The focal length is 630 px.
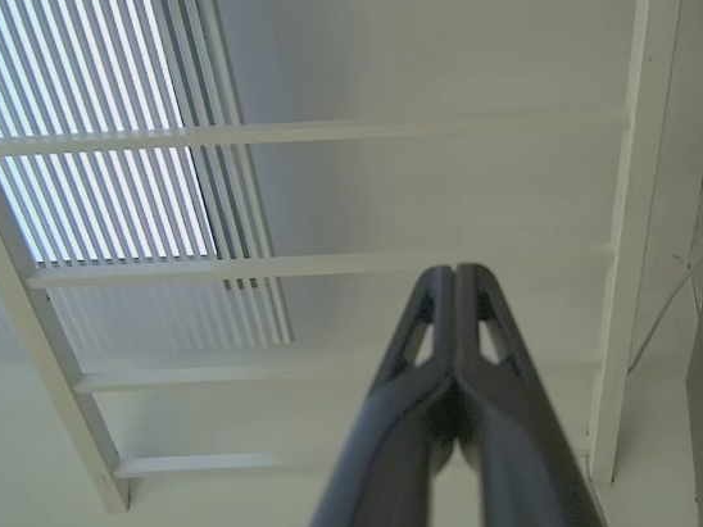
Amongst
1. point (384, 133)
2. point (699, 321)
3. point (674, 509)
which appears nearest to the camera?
point (384, 133)

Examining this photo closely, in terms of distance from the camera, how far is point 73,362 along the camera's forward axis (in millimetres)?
1066

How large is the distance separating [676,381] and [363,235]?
0.63 metres

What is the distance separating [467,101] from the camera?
99.4 centimetres

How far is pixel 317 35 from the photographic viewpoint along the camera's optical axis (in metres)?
0.95

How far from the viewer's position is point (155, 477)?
3.920 ft

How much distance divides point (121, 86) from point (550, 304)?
81.6 centimetres

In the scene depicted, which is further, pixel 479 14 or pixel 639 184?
pixel 479 14

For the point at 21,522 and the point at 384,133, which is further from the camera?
the point at 21,522

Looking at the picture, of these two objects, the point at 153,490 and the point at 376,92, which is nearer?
the point at 376,92

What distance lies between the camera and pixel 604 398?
3.357 feet

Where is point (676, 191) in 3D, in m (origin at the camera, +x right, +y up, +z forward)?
(0.514, 0.113, 0.931)

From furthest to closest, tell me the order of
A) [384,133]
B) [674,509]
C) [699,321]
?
[674,509]
[699,321]
[384,133]

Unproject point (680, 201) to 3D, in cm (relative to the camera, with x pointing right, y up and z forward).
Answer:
(51.6, 9.6, 92.4)

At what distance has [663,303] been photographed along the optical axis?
103.7 centimetres

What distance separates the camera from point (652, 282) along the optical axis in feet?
3.48

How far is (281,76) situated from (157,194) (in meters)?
0.28

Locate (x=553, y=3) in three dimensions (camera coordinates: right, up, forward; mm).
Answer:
(305, 394, 899)

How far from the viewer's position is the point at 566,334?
1.15m

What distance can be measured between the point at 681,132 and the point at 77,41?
35.33 inches

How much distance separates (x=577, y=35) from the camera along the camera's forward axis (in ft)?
3.02

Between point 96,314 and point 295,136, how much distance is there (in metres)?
0.57

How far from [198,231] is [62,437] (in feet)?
1.65
